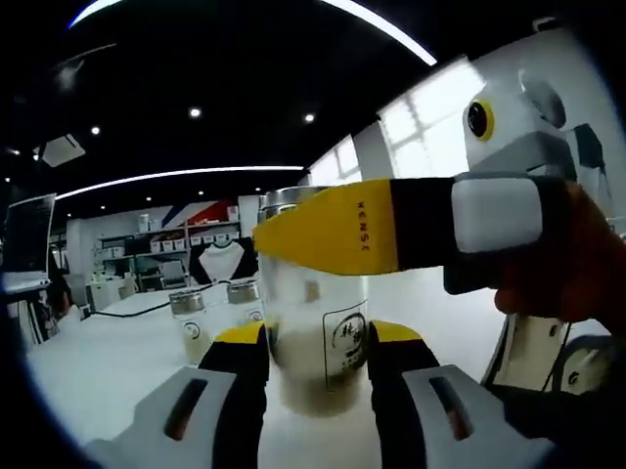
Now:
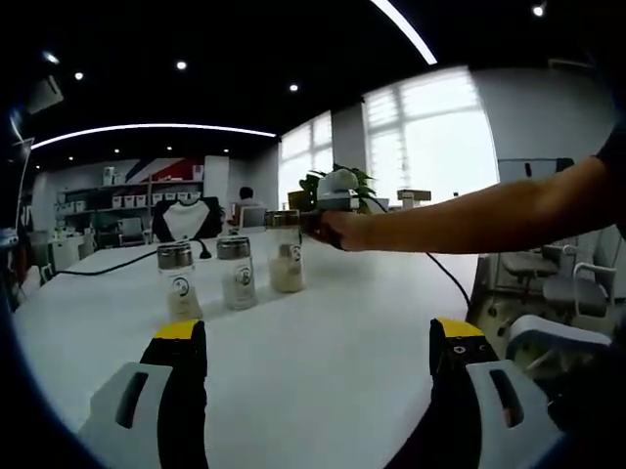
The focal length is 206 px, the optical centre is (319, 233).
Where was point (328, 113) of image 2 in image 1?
[349, 137]
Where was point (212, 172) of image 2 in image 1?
[247, 212]
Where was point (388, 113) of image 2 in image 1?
[407, 126]
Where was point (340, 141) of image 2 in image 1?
[366, 162]
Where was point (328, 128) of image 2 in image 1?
[352, 152]
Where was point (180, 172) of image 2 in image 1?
[215, 214]
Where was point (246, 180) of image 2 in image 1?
hidden
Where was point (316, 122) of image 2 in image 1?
[340, 148]
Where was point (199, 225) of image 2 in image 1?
[234, 266]
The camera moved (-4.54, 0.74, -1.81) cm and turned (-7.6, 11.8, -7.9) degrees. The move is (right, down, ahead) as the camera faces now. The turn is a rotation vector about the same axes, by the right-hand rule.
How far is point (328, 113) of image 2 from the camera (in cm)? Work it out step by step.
Same point in image 1: (349, 137)
Lens distortion: too large to triangulate
Estimated depth: about 314.7 cm
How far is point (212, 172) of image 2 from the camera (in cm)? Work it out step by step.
Same point in image 1: (247, 212)
Lens distortion: too large to triangulate
Estimated depth: about 461.1 cm
